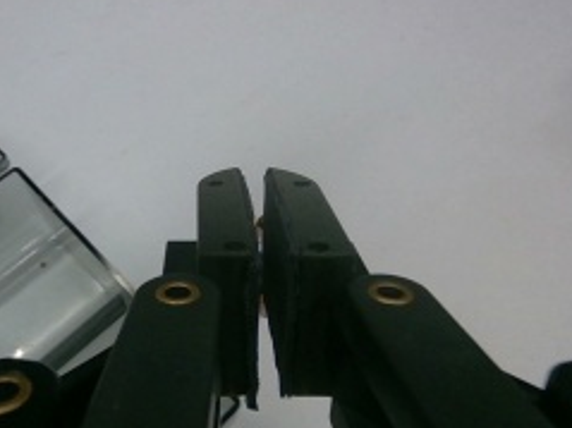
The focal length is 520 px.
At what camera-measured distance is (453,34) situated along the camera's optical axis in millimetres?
317

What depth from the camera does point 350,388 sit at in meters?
0.080

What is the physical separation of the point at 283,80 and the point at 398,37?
75 millimetres

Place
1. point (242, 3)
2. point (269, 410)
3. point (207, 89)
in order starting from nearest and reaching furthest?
point (269, 410), point (207, 89), point (242, 3)

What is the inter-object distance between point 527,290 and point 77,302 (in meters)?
0.193

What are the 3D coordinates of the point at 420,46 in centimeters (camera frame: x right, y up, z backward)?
(7.4, 9.4, -30.9)

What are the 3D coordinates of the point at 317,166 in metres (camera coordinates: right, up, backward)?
(0.014, 0.023, -0.260)

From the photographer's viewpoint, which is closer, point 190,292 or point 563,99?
point 190,292

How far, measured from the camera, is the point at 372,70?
0.296 m

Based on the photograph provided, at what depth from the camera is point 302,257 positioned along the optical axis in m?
0.084

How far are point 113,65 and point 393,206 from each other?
168mm

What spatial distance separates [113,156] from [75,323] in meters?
0.088

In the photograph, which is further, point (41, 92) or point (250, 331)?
point (41, 92)

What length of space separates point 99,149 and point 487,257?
189 mm

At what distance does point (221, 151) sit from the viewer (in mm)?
259

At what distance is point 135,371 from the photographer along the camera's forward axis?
0.059 meters

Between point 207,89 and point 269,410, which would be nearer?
point 269,410

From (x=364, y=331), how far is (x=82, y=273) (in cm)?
17.5

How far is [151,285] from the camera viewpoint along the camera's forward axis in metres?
0.077

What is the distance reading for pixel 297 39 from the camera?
30.4 cm

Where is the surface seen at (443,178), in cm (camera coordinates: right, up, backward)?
(7.5, 1.7, -26.3)

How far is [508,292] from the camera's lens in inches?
9.27

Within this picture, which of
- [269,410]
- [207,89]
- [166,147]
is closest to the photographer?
[269,410]
